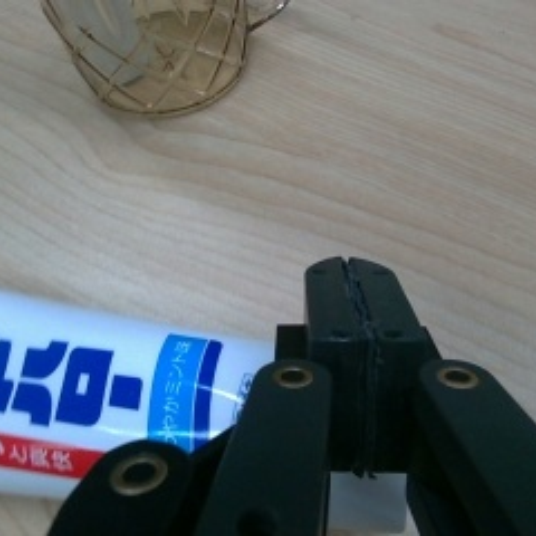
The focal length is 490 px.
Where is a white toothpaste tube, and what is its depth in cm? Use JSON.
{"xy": [14, 383], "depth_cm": 12.4}
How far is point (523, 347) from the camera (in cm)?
14.1
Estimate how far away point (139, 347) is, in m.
0.127
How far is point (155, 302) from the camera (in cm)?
15.3
